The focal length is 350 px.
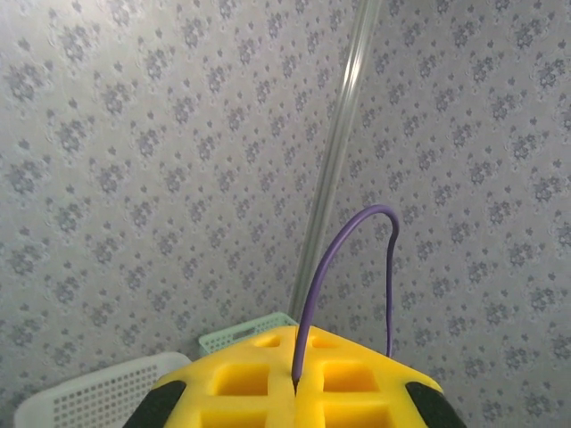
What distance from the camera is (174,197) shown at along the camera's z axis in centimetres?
67.0

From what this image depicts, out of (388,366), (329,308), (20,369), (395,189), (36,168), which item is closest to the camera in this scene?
(388,366)

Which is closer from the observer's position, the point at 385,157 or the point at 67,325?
the point at 67,325

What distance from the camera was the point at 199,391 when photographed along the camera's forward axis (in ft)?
0.198

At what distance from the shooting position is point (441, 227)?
0.760 metres

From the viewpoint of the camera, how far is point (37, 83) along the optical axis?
1.542 feet

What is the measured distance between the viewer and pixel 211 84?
2.120 feet

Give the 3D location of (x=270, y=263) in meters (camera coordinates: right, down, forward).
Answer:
(-0.051, 0.130, 0.930)

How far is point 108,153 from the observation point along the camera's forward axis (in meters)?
0.562

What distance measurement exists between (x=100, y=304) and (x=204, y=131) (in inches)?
14.71

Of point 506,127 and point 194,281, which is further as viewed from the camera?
point 194,281

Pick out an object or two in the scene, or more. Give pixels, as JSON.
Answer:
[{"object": "dark cable", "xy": [328, 253]}]

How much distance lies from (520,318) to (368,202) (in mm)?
400

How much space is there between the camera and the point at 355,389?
2.83 inches

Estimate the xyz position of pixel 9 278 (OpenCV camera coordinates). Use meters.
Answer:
(-0.423, 0.097, 0.521)

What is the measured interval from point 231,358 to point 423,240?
785 millimetres

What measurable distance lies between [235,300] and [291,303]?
0.224 metres

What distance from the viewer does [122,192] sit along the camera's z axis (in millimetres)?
598
